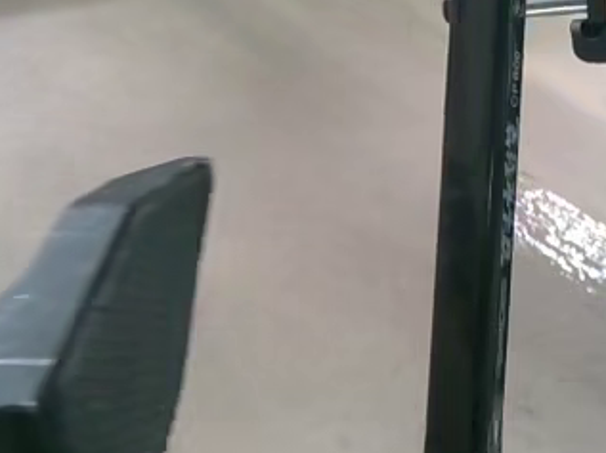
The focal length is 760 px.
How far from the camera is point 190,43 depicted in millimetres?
249

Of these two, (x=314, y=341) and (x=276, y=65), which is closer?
(x=314, y=341)

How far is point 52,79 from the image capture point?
207 mm

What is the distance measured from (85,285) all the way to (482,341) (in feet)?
0.201

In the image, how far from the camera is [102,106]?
0.684ft

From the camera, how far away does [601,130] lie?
35.5 cm

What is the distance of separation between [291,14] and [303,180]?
0.326 feet

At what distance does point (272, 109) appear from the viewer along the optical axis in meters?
0.244

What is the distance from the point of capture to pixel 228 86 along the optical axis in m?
0.241

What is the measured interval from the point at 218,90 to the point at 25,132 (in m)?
0.066

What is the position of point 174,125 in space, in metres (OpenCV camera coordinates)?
(-0.036, -0.029, 0.216)

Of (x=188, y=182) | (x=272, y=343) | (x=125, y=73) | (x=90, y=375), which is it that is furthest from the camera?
(x=125, y=73)

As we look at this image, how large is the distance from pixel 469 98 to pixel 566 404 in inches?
5.20

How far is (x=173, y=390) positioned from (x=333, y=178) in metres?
0.150

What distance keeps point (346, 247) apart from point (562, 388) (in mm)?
74

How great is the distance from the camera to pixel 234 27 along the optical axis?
268 mm

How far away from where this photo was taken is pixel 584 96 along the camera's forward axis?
377mm

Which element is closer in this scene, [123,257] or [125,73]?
[123,257]

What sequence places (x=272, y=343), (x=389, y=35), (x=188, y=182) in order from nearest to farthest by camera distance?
(x=188, y=182), (x=272, y=343), (x=389, y=35)

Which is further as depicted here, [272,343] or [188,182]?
[272,343]

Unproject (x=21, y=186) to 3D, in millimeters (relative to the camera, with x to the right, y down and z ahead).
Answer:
(-63, -10, 177)

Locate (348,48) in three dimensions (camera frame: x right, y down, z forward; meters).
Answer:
(0.018, -0.071, 0.295)

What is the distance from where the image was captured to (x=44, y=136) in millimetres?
191
